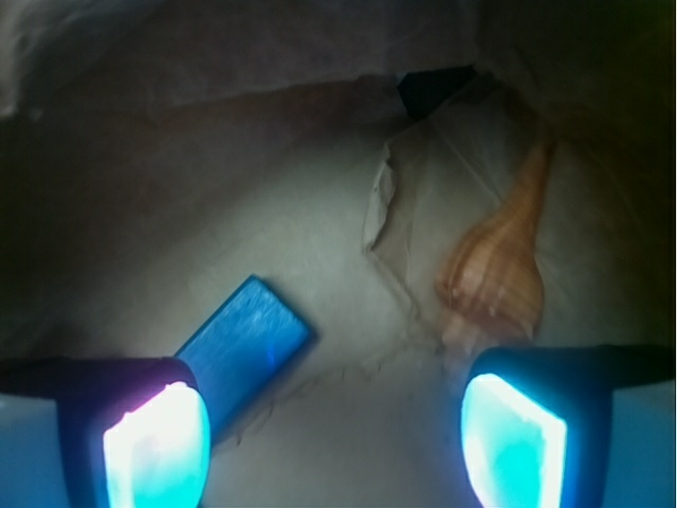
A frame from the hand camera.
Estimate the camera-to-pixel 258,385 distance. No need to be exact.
About 4 in
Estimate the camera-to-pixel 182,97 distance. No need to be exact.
About 4 in
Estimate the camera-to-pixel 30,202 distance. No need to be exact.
About 4 in
